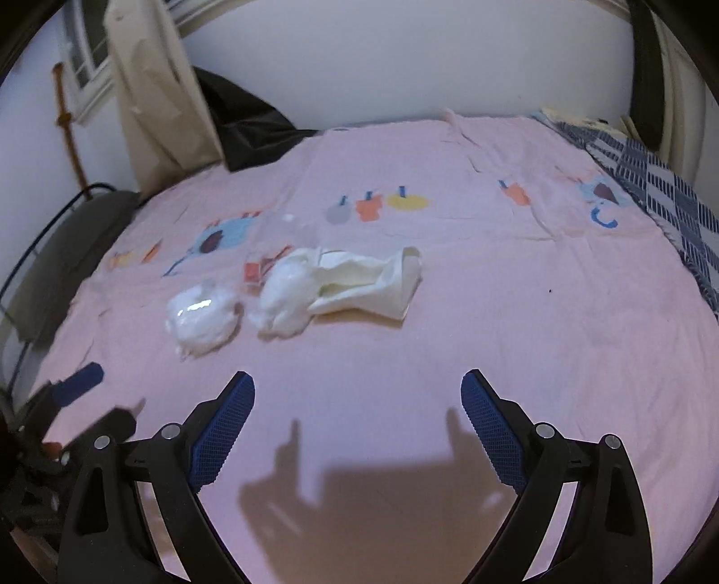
What's the depth of the surface at [358, 196] in this frame in centimetres?
Maybe 34.2 centimeters.

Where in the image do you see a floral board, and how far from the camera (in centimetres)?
I can't find the floral board in this picture.

Where in the image can you see a wrapper?
[372, 279]

Give a pixel on any bedspread, and its distance along the optical axis in centimetres.
[494, 314], 18.9 centimeters

What is the distance between the surface at [452, 91] and the surface at [566, 354], measured point to point in centimetres?
approx 69.8 centimeters

